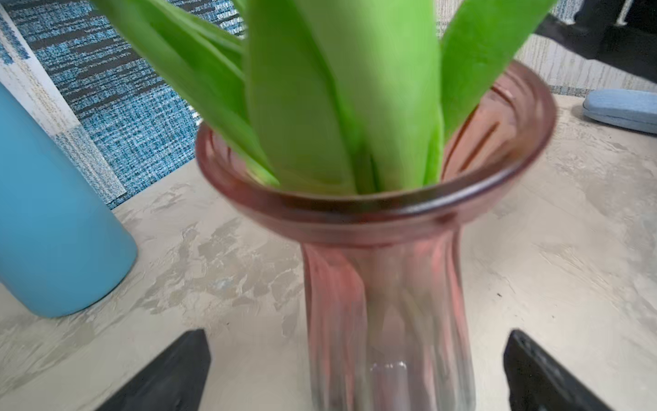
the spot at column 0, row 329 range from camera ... 34.6 cm
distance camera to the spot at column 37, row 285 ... 30.8 cm
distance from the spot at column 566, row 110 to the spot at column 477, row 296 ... 37.3 cm
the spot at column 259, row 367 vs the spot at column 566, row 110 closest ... the spot at column 259, row 367
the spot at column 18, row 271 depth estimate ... 29.8 cm
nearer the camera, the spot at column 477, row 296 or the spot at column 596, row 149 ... the spot at column 477, row 296
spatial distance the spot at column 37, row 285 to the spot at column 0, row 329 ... 8.6 cm
